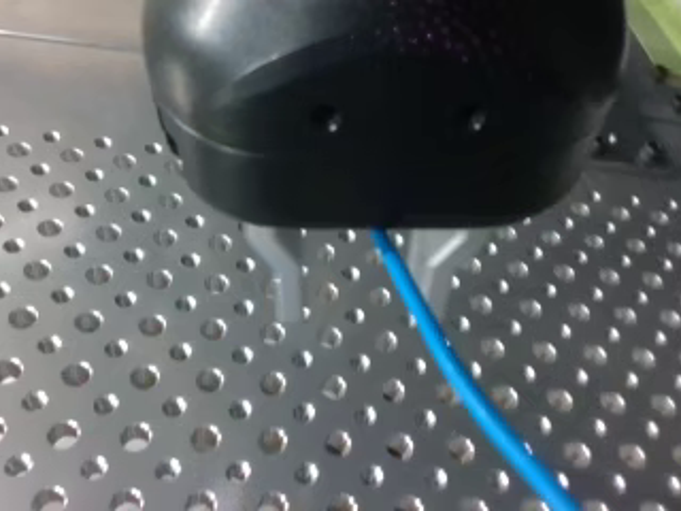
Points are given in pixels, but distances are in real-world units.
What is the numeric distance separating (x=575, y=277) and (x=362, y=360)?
0.341 ft

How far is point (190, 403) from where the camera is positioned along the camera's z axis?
0.196 meters

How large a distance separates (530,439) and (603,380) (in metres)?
0.043

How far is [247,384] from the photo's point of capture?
0.672 ft

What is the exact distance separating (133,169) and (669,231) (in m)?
0.237

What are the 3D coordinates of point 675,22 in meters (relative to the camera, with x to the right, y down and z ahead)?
(0.226, -0.157, 0.453)

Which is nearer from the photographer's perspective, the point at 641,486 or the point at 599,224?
the point at 641,486

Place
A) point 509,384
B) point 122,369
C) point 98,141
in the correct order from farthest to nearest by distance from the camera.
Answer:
point 98,141, point 509,384, point 122,369

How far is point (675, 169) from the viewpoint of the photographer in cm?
33.5

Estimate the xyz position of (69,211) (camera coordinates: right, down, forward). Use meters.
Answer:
(-0.100, -0.016, 0.237)

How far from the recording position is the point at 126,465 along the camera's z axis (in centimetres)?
18.0

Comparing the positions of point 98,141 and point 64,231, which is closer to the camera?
point 64,231

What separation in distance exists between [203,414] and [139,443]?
0.020 metres

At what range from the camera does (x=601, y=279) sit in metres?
0.270

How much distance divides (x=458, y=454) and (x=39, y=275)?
15.1cm

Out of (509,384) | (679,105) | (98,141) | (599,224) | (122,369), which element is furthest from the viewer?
(679,105)

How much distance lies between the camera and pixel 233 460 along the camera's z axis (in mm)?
187

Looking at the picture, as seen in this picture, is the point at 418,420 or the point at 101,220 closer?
the point at 418,420

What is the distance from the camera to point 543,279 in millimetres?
263

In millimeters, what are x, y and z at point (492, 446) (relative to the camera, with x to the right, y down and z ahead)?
(49, 61, 207)

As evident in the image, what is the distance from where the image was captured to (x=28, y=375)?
19.1cm

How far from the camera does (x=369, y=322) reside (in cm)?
23.1
